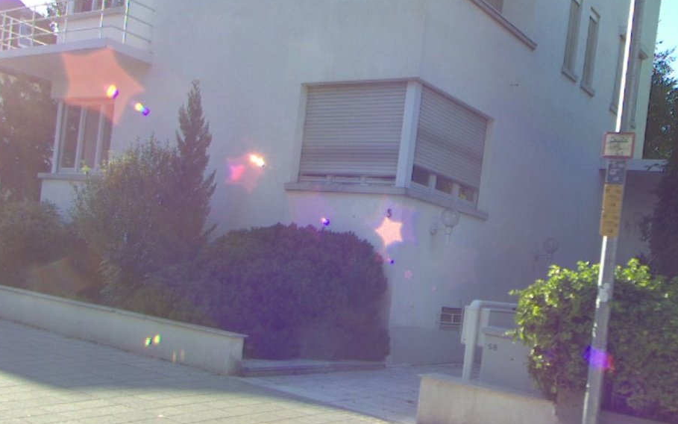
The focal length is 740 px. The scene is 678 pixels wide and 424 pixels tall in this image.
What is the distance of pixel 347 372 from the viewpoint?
1018 cm

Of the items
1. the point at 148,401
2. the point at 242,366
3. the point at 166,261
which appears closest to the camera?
the point at 148,401

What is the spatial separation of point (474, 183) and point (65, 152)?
9.82 meters

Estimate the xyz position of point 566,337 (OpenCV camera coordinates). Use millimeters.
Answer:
(1885, 987, 5864)

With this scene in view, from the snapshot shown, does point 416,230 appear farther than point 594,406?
Yes

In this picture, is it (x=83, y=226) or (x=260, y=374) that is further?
(x=83, y=226)

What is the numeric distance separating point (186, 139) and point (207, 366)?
463 centimetres

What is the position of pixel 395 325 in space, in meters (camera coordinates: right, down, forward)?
(0.87, 1.65, 11.15)

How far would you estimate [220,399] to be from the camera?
24.2ft

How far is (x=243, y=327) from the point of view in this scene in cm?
981

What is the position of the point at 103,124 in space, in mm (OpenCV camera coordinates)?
(-4869, -1702, 16922)

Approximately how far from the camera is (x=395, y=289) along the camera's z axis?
11.1 meters

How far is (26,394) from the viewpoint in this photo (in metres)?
7.13

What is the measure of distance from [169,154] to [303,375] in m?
5.65

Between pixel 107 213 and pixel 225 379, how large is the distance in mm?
5065

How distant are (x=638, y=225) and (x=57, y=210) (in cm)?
1361

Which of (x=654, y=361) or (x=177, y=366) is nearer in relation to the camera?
(x=654, y=361)

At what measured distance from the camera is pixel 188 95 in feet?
48.7

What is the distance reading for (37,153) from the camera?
79.4ft

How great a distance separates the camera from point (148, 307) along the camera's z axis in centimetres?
1029

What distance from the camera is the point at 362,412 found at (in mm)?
7364

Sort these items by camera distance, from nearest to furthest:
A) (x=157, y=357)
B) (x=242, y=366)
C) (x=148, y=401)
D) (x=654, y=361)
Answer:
(x=654, y=361) → (x=148, y=401) → (x=242, y=366) → (x=157, y=357)

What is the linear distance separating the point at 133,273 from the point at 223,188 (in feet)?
6.95
